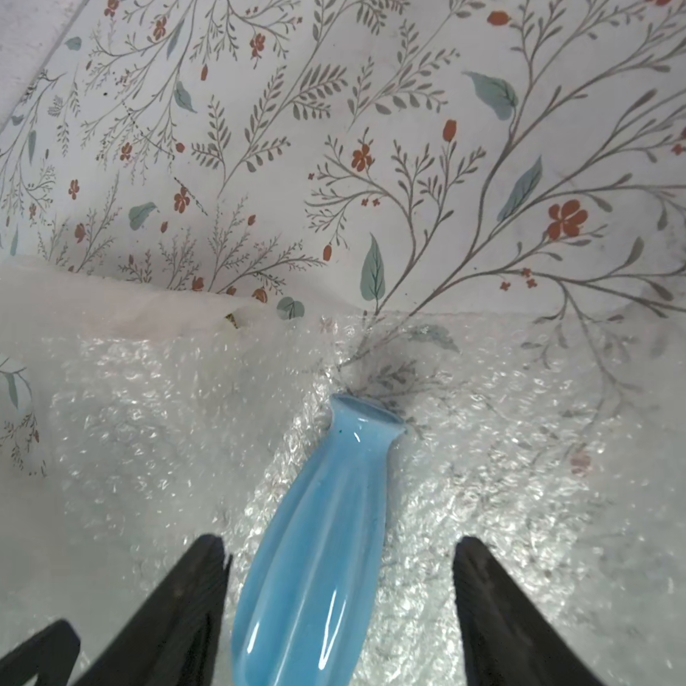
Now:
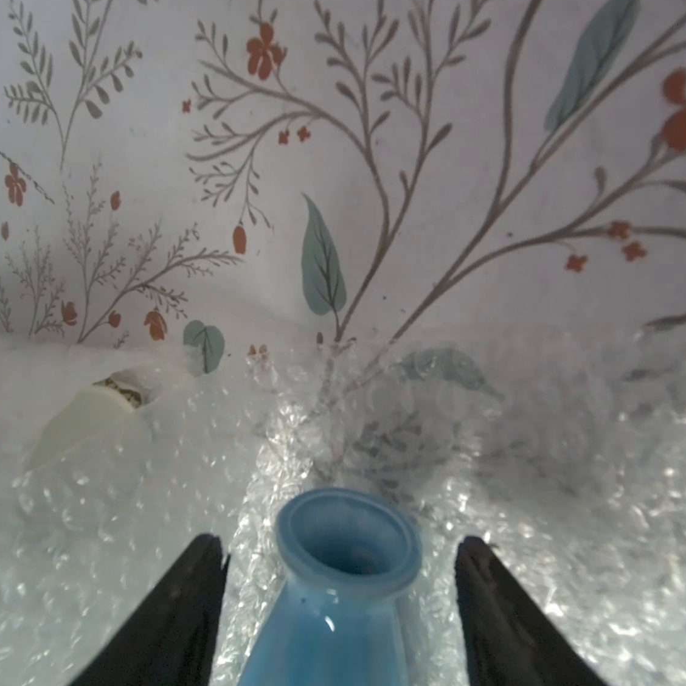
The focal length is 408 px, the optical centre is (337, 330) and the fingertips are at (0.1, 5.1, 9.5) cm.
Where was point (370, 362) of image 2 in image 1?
[393, 329]
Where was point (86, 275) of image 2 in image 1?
[217, 262]
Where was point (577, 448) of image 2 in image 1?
[494, 384]
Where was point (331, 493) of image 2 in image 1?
[359, 396]
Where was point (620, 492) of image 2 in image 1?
[511, 409]
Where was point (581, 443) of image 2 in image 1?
[496, 381]
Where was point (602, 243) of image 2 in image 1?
[518, 278]
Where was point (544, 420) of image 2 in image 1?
[479, 367]
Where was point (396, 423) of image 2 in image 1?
[401, 366]
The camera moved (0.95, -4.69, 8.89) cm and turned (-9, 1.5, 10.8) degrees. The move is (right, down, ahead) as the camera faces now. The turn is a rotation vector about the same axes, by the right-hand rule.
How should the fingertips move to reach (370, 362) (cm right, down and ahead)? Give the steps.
Same point in image 1: (393, 329)
Lens distortion: small
Without the rotation = (393, 329) rotated by (9, -1.5, -10.8) degrees = (376, 255)
Disparity in y = 255 - 362 = -107 px
Pixels from centre = 255 - 330 = -75 px
Depth = (focal length * move down - pixels from centre * move ahead) / disparity = (408 * (-4.69) - (-75) * 8.89) / (-107) = (-1913.52 - (-666.75)) / (-107) = -1246.77 / (-107) = 11.7 cm
Right of the camera = (x - centre x) * depth / focal length = (370 - 337) * 11.7 / 408 = 0.9 cm
Down from the camera = (y - centre y) * depth / focal length = (362 - 330) * 11.7 / 408 = 0.9 cm
Offset = (right, down, depth) - fingertips = (0.9, 0.9, 11.7) - (0.1, 5.1, 9.5) = (0.8, -4.2, 2.2) cm
Between the fingers? no
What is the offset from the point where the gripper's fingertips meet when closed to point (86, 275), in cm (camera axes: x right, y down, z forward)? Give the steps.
Same point in image 1: (217, 262)
Lens distortion: small
Without the rotation = (217, 262) rotated by (9, -1.5, -10.8) degrees = (184, 220)
Disparity in x = 184 - 86 = 98 px
Pixels from centre = 184 - 337 = -153 px
Depth = (focal length * move right - pixels from centre * move ahead) / disparity = (408 * 0.95 - (-153) * 8.89) / 98 = (387.6 - (-1360.17)) / 98 = 1747.77 / 98 = 17.8 cm
Right of the camera ~ -11.0 cm
Down from the camera ~ -2.2 cm
Offset = (right, down, depth) - fingertips = (-11.0, -2.2, 17.8) - (0.1, 5.1, 9.5) = (-11.1, -7.3, 8.3) cm
Between the fingers? no
